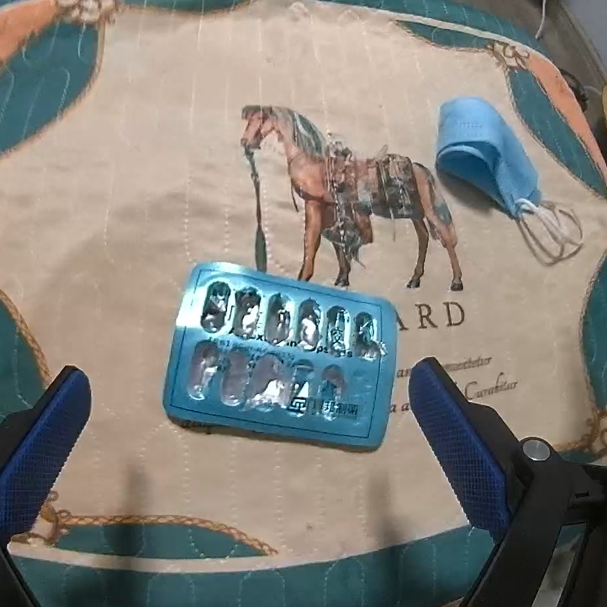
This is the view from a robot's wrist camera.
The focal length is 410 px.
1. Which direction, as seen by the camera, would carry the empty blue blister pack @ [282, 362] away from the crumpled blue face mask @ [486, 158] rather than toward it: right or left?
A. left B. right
A
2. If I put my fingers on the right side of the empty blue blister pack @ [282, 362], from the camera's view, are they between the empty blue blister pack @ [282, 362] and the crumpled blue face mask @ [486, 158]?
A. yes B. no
A
